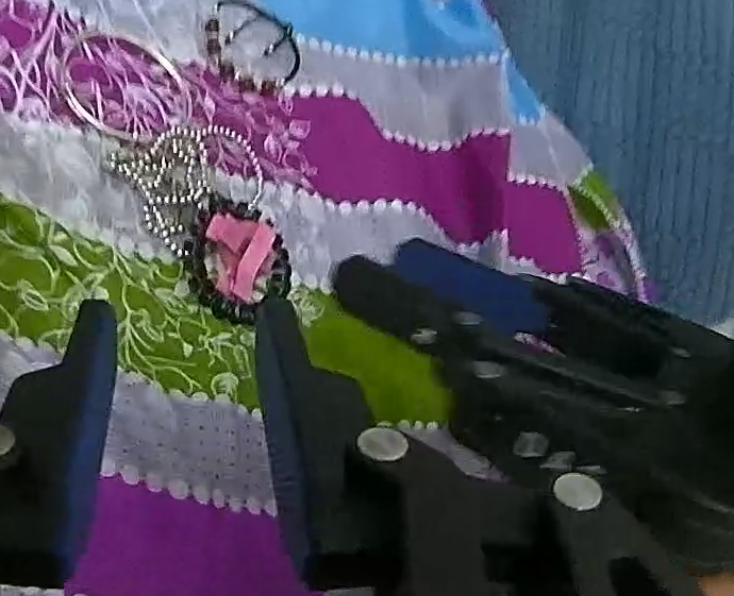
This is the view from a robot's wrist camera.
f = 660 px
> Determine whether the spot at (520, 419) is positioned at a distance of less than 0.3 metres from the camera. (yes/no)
yes
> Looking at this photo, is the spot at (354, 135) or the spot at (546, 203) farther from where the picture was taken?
the spot at (546, 203)
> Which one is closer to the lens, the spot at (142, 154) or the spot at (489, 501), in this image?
the spot at (489, 501)
